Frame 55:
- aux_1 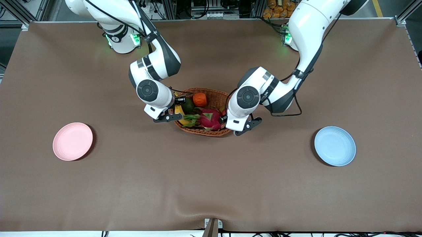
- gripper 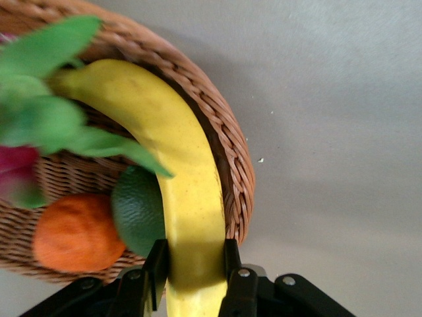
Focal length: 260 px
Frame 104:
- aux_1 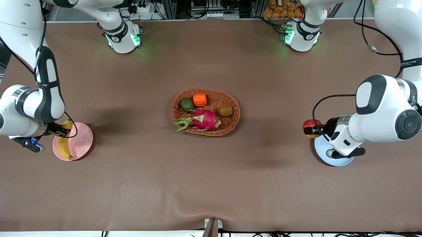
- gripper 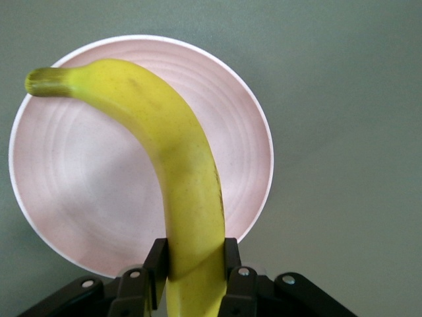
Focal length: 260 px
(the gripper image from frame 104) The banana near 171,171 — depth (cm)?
14.0 centimeters

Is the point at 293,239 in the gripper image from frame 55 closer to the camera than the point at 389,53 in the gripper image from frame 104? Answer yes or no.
No

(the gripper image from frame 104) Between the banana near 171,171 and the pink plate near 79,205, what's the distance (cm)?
11.8 centimeters

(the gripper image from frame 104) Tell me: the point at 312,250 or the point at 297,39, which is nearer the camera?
The point at 297,39

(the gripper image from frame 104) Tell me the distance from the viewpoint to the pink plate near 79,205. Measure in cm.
21.1 centimeters

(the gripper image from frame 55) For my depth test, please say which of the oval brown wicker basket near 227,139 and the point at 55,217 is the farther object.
The point at 55,217

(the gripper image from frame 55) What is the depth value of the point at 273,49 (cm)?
20.5 centimeters

